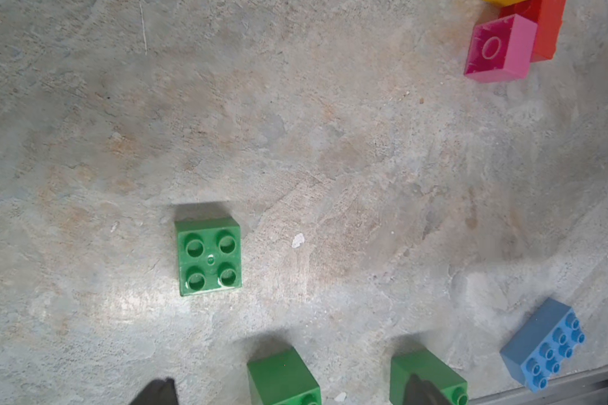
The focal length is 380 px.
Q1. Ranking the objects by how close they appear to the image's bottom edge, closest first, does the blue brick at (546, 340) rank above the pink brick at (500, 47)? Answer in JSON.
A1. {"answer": "yes"}

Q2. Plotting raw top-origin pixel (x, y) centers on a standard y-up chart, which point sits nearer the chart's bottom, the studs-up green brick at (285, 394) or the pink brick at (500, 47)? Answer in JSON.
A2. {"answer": "the pink brick"}

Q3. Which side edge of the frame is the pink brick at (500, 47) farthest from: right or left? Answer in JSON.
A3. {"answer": "left"}

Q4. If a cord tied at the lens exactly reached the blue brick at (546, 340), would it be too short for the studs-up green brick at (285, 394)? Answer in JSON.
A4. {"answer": "no"}

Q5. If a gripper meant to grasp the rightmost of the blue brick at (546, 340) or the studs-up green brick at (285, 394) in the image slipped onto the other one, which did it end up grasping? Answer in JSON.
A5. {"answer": "the studs-up green brick"}

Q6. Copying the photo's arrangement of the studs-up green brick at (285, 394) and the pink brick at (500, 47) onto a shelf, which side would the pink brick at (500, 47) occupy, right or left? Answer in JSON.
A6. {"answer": "right"}

